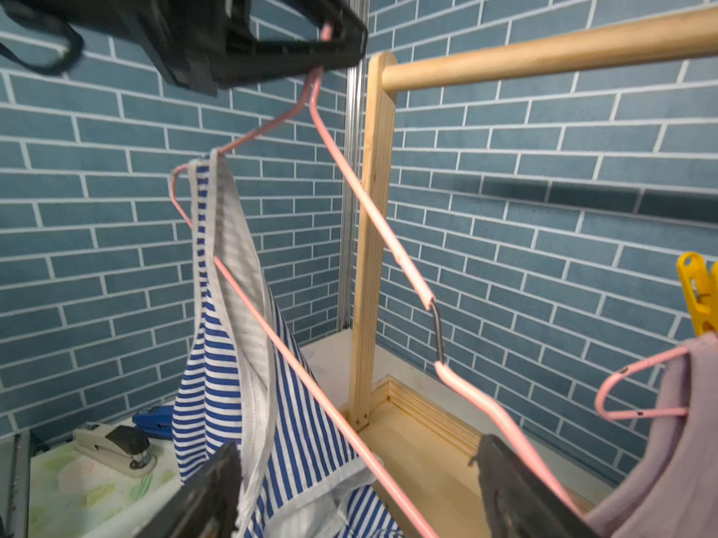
To point right at the clamped yellow pin at 713,291, I need to shift 194 mm right and 7 mm up.
The forward distance from the fingertips along the approach axis to the clamped yellow pin at 713,291 is 84 mm.
